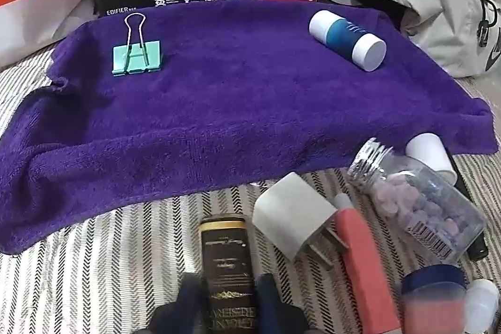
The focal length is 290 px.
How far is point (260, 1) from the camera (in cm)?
24.5
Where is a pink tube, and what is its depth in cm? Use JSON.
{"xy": [366, 281], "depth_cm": 11.7}
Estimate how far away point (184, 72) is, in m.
0.214
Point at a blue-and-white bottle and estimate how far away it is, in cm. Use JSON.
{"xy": [347, 39], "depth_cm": 21.5}
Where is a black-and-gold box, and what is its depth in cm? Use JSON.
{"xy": [230, 258], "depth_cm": 12.4}
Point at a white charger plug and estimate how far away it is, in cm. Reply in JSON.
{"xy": [291, 218], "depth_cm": 12.0}
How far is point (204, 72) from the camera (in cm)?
21.3
